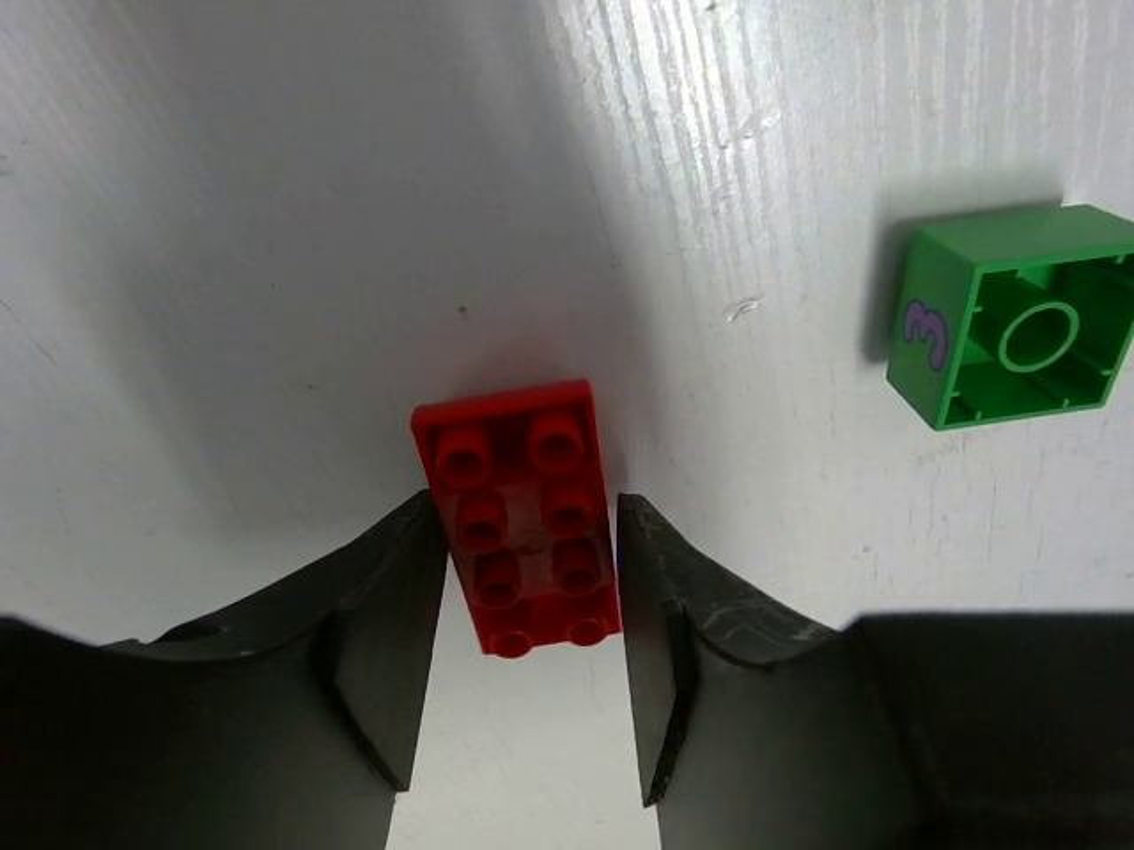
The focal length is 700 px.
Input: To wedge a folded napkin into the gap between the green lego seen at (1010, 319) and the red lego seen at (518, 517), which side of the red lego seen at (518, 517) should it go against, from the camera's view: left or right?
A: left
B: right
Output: B
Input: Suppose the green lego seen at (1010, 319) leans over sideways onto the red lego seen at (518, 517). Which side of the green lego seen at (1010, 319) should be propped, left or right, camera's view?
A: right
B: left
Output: B
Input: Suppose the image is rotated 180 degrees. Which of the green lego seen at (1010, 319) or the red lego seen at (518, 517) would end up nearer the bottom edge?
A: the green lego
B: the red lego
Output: A
